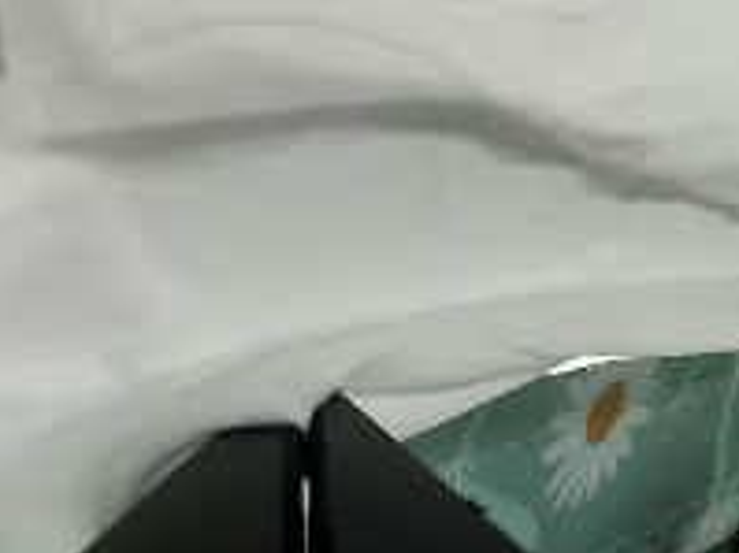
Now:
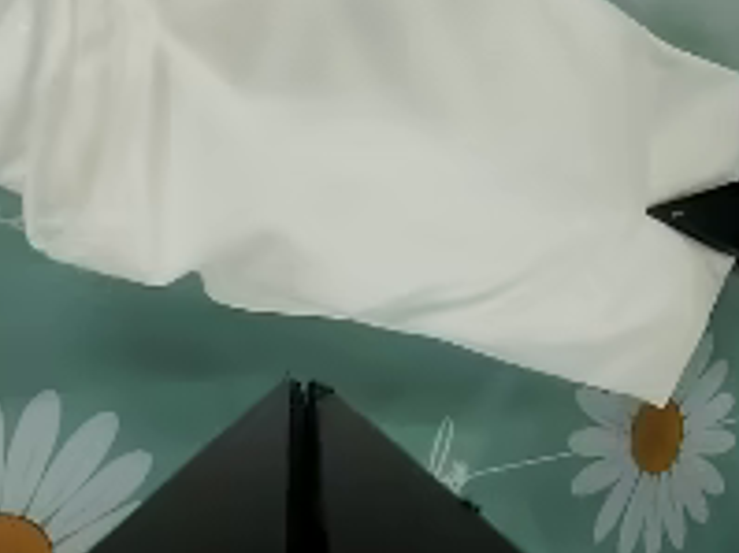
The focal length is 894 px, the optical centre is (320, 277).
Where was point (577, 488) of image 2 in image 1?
[547, 456]
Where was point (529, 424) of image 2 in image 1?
[534, 408]
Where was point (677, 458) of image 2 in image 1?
[613, 430]
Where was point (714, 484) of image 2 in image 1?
[628, 448]
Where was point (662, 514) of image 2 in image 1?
[591, 472]
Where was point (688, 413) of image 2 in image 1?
[631, 395]
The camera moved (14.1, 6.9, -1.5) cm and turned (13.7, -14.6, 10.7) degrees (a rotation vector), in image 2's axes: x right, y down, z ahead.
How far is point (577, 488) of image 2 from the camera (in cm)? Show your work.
In image 1: (547, 456)
Lens distortion: small
Corrected for the turn = (547, 456) rotated by (-13.7, 14.6, -10.7) degrees = (903, 650)
Parallax in x = 903 − 577 = 326 px
Pixels from centre = 903 − 320 = 583 px
Depth = (focal length × move right − pixels from centre × move ahead) ÷ parallax = (894 × 14.1 − 583 × (-1.5)) ÷ 326 = (12605.4 − (-874.5)) ÷ 326 = 13479.9 ÷ 326 = 41.3 cm
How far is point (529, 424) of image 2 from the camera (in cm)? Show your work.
In image 1: (534, 408)
Lens distortion: small
Corrected for the turn = (534, 408) rotated by (-13.7, 14.6, -10.7) degrees = (868, 592)
Parallax in x = 868 − 529 = 339 px
Pixels from centre = 868 − 320 = 548 px
Depth = (focal length × move right − pixels from centre × move ahead) ÷ parallax = (894 × 14.1 − 548 × (-1.5)) ÷ 339 = (12605.4 − (-822)) ÷ 339 = 13427.4 ÷ 339 = 39.6 cm
